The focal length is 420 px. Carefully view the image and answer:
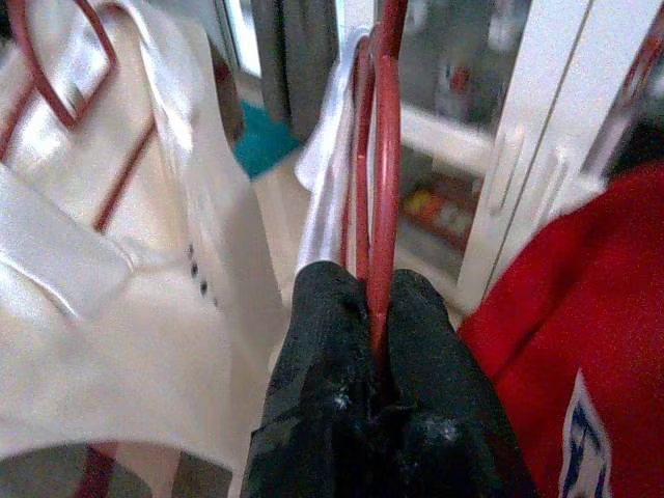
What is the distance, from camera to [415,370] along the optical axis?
0.207ft

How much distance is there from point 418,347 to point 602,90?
1.863 ft

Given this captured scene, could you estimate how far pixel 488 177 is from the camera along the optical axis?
0.68m

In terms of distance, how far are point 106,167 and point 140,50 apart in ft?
0.28

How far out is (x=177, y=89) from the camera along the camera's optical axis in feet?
0.97

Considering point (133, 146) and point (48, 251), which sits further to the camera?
point (133, 146)

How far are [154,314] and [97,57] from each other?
17.1cm

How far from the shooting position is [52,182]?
224mm

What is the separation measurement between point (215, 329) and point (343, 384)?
0.36 meters

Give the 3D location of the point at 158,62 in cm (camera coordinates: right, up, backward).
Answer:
(-11.8, 12.3, -28.0)

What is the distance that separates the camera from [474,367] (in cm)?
6.5

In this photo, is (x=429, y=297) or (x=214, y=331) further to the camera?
(x=214, y=331)

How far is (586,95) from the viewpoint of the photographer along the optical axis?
51.0 cm

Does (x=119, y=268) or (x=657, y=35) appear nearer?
(x=119, y=268)

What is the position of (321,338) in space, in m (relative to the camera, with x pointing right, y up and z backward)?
(-0.002, -0.015, -0.066)

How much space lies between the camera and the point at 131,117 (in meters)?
0.29

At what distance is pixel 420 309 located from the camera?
7.6 centimetres

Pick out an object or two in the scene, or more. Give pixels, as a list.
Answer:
- red hanger (381,156)
